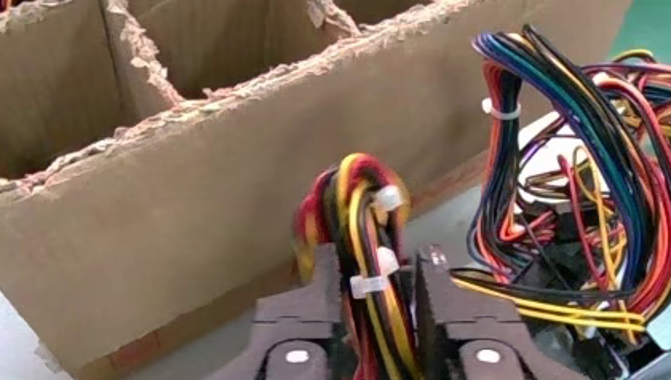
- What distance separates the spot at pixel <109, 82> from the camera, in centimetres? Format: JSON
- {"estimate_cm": 36.5}
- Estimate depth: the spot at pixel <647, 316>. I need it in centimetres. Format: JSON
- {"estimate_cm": 27.0}
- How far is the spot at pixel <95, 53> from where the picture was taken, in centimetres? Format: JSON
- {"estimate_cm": 34.8}
